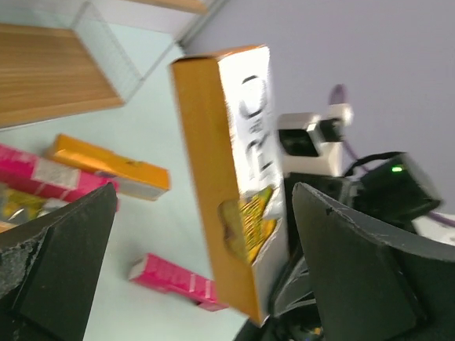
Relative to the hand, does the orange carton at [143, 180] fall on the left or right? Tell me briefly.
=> For the orange carton at [143, 180], it's left.
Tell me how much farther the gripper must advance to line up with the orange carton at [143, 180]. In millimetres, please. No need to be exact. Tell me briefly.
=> About 194 mm.
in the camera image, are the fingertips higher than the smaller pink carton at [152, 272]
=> Yes.
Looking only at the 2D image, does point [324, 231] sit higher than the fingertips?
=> No.
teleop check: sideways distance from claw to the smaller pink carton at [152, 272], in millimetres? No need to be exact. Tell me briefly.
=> Something like 72 mm to the left.
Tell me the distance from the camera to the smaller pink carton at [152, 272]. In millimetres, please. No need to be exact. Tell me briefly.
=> 419 mm or so.
